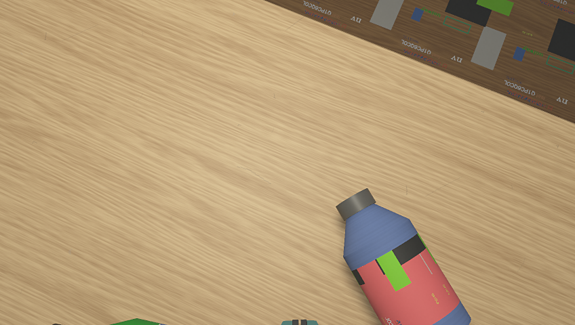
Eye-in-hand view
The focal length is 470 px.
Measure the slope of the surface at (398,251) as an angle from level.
7 deg.

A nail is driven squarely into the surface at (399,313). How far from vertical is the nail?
37 deg.

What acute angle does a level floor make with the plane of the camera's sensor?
13 deg.

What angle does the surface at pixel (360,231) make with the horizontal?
45 deg.

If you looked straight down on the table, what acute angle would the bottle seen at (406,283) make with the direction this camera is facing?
28 deg.

